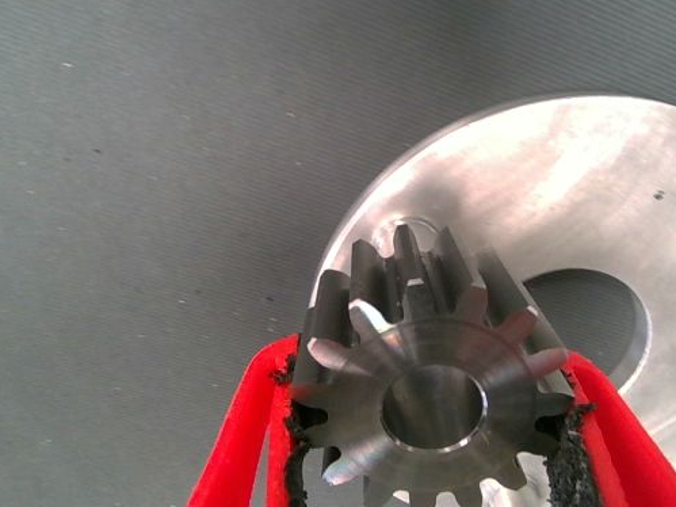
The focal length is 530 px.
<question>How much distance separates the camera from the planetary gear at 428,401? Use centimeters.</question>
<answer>7.8 cm from the camera.</answer>
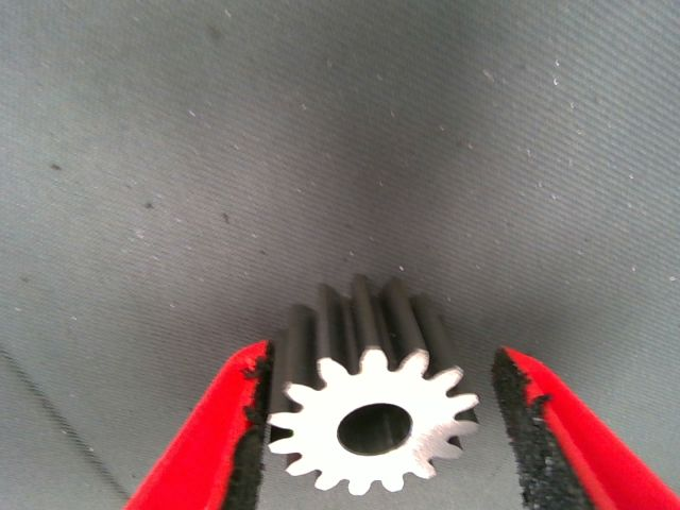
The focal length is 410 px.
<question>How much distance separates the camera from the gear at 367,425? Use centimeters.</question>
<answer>9.0 cm from the camera.</answer>
